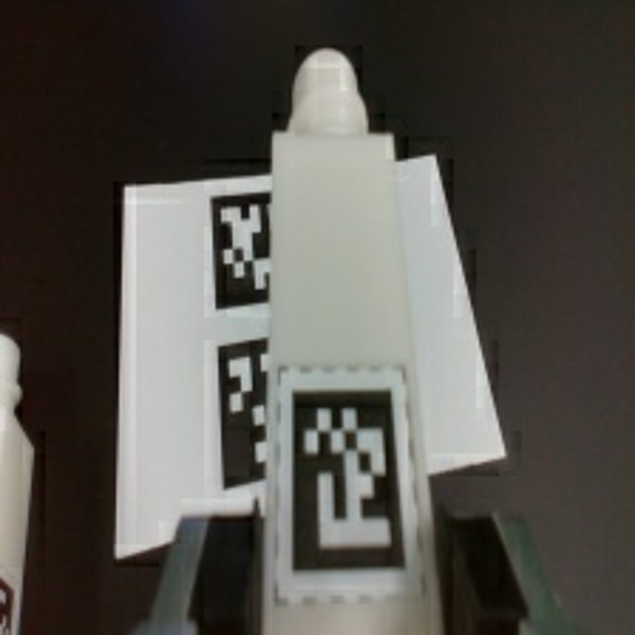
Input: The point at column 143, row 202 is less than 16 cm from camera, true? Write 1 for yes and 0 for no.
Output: 0
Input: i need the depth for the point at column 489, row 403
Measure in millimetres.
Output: 267 mm
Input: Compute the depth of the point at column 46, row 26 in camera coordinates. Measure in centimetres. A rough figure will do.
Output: 32 cm
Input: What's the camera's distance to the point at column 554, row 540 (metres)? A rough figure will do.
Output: 0.25 m
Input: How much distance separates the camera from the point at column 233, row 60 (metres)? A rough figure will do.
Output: 0.33 m
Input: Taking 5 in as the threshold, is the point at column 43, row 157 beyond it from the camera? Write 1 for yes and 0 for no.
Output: 1
